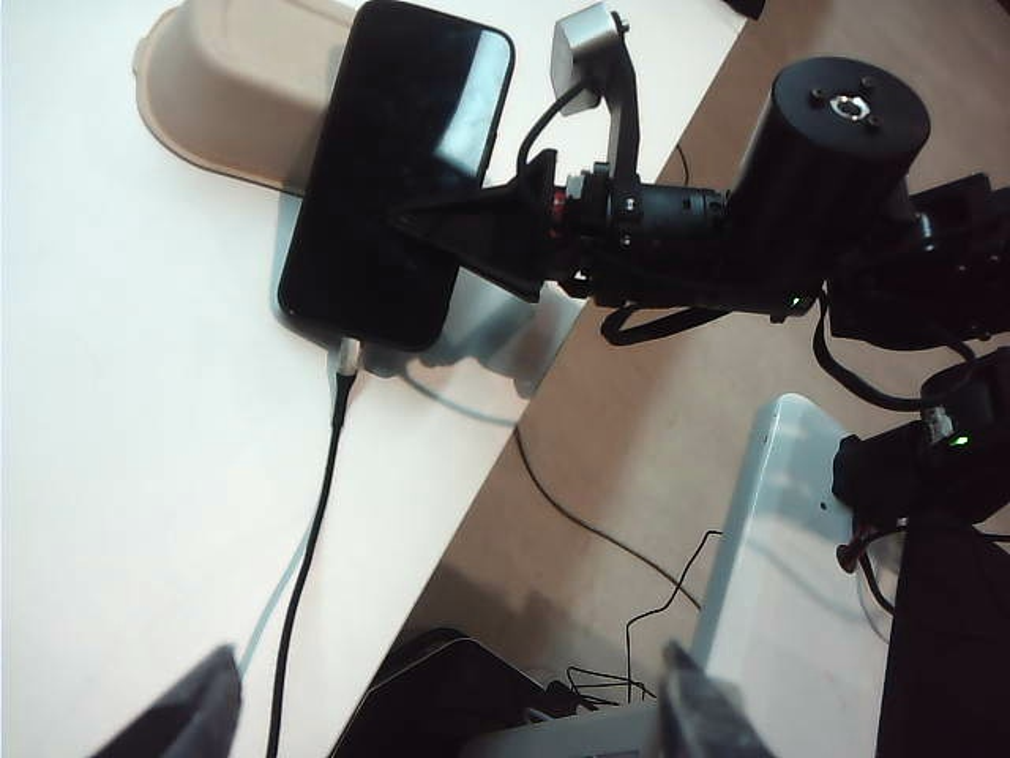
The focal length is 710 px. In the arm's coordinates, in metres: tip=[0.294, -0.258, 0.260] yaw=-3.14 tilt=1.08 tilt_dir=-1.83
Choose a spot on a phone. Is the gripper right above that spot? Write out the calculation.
Phone: at (398, 172)
Spot straight below the gripper: (219, 742)
Gap right in the image ≈ 0.023 m
Gap up in the image ≈ 0.257 m
Image right, in the arm's axes = (cos(yaw), sin(yaw)) = (cos(-3.14), sin(-3.14)) = (-1.000, -0.002)
Image up, in the arm's axes = (-sin(yaw), cos(yaw)) = (0.002, -1.000)
Move = gap right × image right + gap up × image up = 0.023 × (-1.000, -0.002) + 0.257 × (0.002, -1.000) = (-0.022, -0.257) m
Goal = tip + move = (0.294, -0.258) + (-0.022, -0.257) = (0.272, -0.515) m
Length of the move = √((-0.022)² + (-0.257)²) = 0.258 m
Lined up (within 0.02 m)? 0.258 ≥ 0.02, so no
